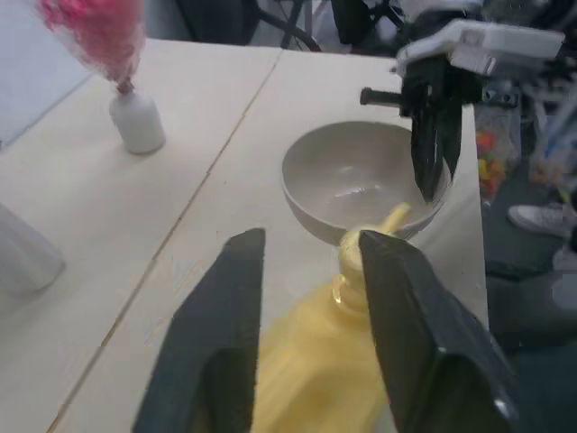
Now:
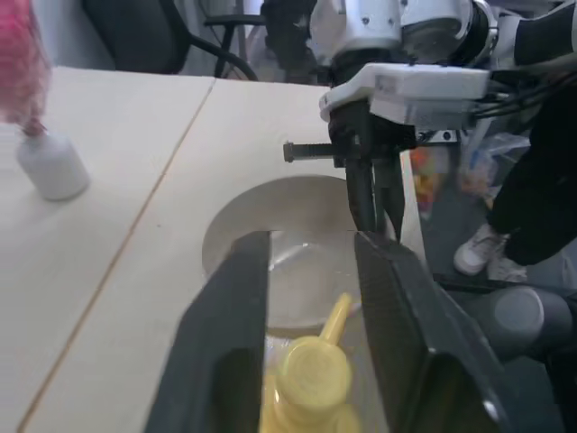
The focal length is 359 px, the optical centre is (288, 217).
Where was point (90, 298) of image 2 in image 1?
[165, 236]
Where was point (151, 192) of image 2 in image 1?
[220, 150]
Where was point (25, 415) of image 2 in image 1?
[113, 324]
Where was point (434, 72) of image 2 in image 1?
moved
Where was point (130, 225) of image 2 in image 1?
[201, 178]
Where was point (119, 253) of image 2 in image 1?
[191, 201]
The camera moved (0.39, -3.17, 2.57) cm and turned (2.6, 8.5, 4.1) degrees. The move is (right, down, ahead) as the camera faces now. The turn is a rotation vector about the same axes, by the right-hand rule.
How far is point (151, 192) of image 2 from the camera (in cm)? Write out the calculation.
Match in image 1: (220, 150)
Lens distortion: small
Corrected for the turn = (220, 150) rotated by (-2.6, -8.5, -4.1) degrees = (159, 171)
Parallax in y = 171 - 192 = -21 px
Pixels from centre = 171 - 217 = -46 px
Depth = (focal length * move down - pixels from centre * move ahead) / parallax = (359 * (-3.17) - (-46) * 2.57) / (-21) = (-1138.03 - (-118.22)) / (-21) = -1019.81 / (-21) = 48.6 cm
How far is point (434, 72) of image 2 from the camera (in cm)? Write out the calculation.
Match in image 1: it moved, so can't triangulate
Estimated depth ≈ 15.1 cm
